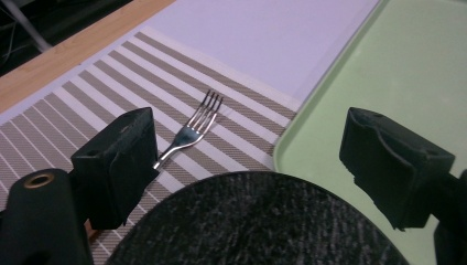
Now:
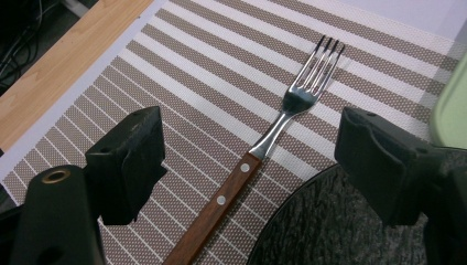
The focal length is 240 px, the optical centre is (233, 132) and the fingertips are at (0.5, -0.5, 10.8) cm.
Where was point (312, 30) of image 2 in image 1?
[204, 84]
